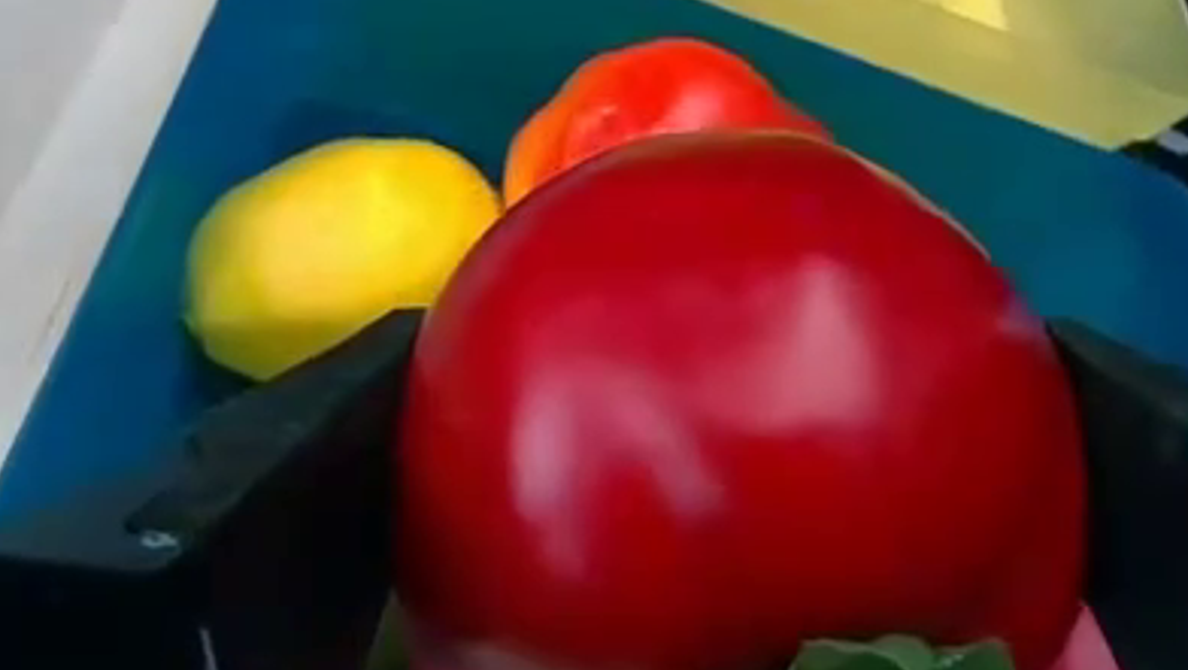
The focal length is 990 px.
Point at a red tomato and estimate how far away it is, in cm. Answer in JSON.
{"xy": [740, 456], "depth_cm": 7.4}
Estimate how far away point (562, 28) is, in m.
0.234
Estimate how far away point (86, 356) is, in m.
0.146
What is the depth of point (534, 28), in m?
0.234
